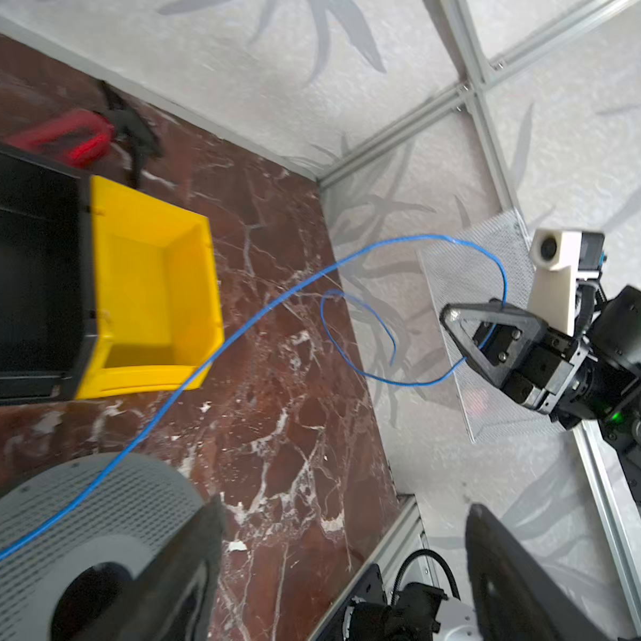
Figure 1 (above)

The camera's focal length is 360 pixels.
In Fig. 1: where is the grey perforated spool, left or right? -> Left.
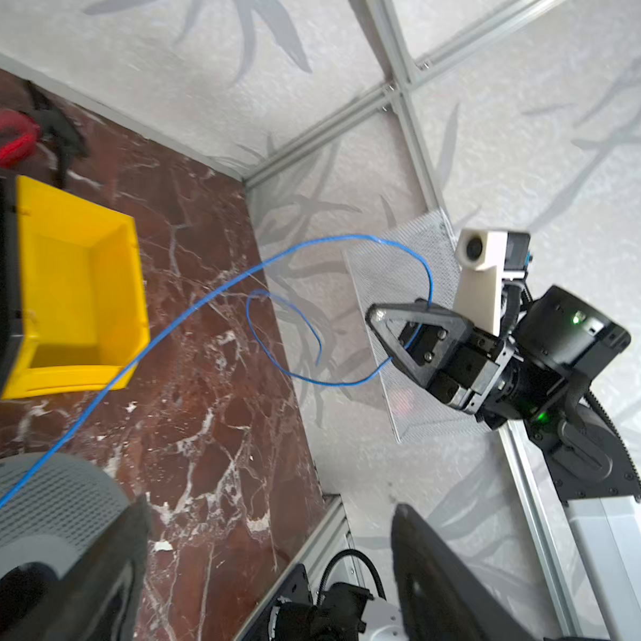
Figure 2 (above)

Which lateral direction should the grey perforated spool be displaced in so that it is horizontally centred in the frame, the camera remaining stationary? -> Right.
